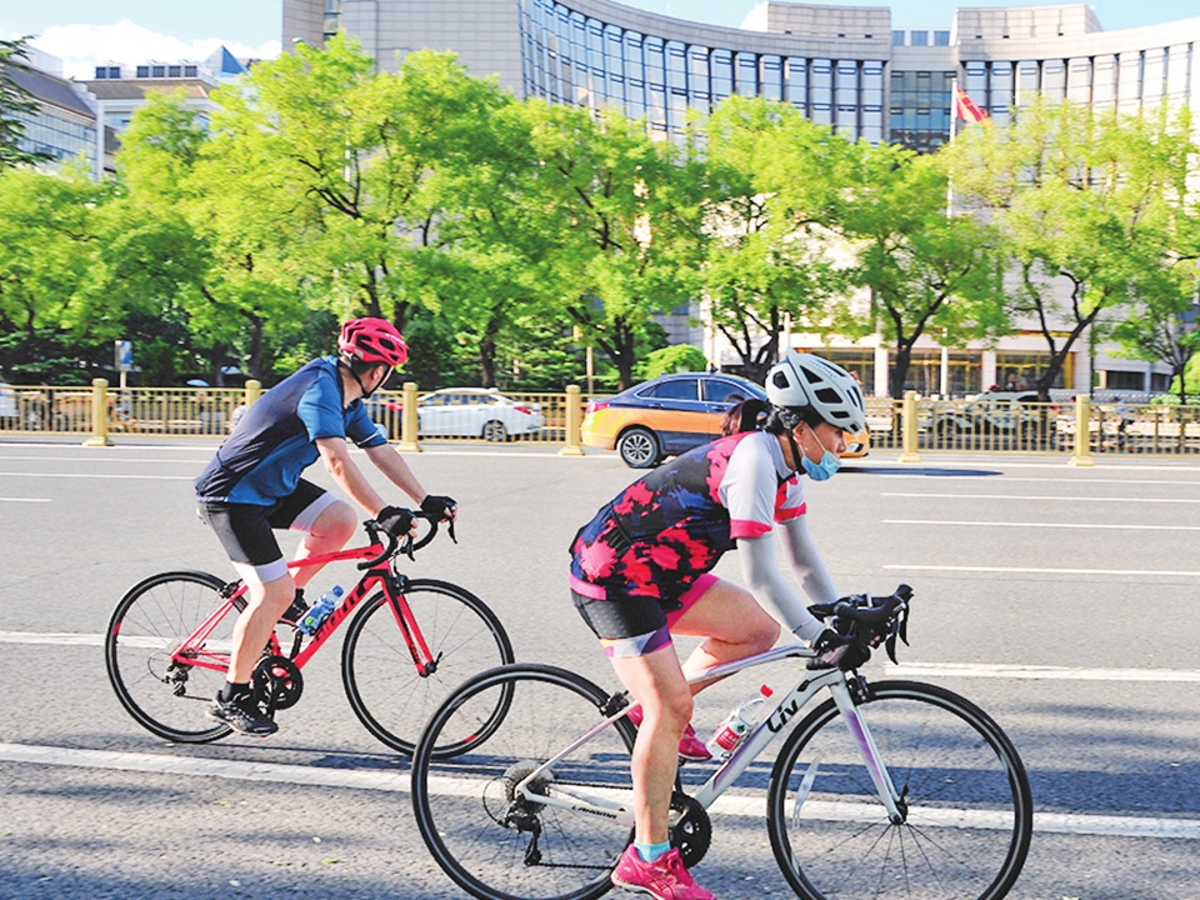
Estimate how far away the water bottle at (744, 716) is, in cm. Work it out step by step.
Edge pixels: (772, 689), (712, 751)
Real size: about 25.1 cm
Apparent size = sqrt((772 - 712)^2 + (751 - 689)^2) = 86 px
Focal length: about 1280 px
Distance = focal length * real size / apparent size = 1280 * 25.1 / 86 = 373.6 cm
